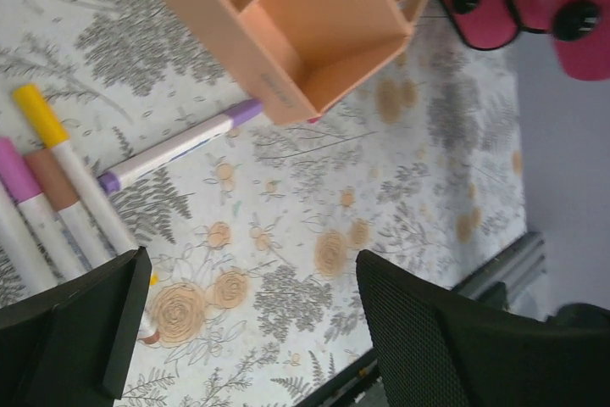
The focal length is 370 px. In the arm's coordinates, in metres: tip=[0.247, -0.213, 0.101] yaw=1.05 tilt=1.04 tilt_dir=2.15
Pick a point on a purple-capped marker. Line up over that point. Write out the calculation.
Purple-capped marker: pixel (6, 160)
Where the gripper would land: (159, 238)
Gap right in the picture: about -0.078 m
Gap up in the picture: about 0.040 m
Picture right, in the arm's axes = (cos(yaw), sin(yaw)) = (cos(1.05), sin(1.05)) = (0.498, 0.867)
Picture up, in the arm's axes = (-sin(yaw), cos(yaw)) = (-0.867, 0.498)
Move = gap right * picture right + gap up * picture up = -0.078 * (0.498, 0.867) + 0.040 * (-0.867, 0.498) = (-0.074, -0.048) m
Target = tip + move = (0.247, -0.213) + (-0.074, -0.048) = (0.173, -0.261) m
Length of the move = sqrt((-0.074)^2 + (-0.048)^2) = 0.088 m
Lined up before moving (within 0.02 m)? 0.088 >= 0.02, so no
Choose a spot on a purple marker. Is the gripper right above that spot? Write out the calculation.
Purple marker: pixel (120, 177)
Where the gripper would land: (159, 238)
Gap right in the picture: about -0.027 m
Gap up in the picture: about 0.034 m
Picture right, in the arm's axes = (cos(yaw), sin(yaw)) = (cos(1.05), sin(1.05)) = (0.498, 0.867)
Picture up, in the arm's axes = (-sin(yaw), cos(yaw)) = (-0.867, 0.498)
Move = gap right * picture right + gap up * picture up = -0.027 * (0.498, 0.867) + 0.034 * (-0.867, 0.498) = (-0.043, -0.006) m
Target = tip + move = (0.247, -0.213) + (-0.043, -0.006) = (0.204, -0.219) m
Length of the move = sqrt((-0.043)^2 + (-0.006)^2) = 0.043 m
Lined up (within 0.02 m)? 0.043 >= 0.02, so no
